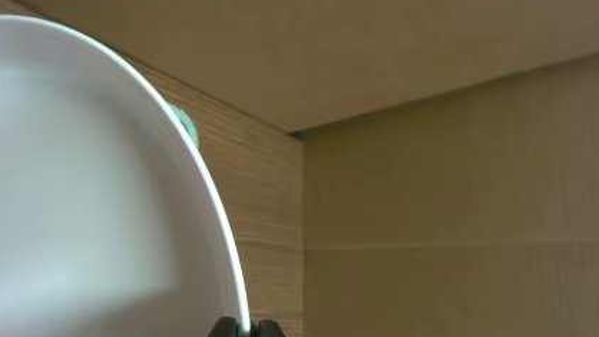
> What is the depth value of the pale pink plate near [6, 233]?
0.121 meters
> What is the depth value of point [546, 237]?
0.506 meters
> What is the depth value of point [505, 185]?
0.537 meters
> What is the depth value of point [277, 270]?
0.599 meters
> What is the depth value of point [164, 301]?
0.114 meters
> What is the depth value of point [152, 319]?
0.114 meters
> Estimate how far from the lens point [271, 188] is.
0.618 meters
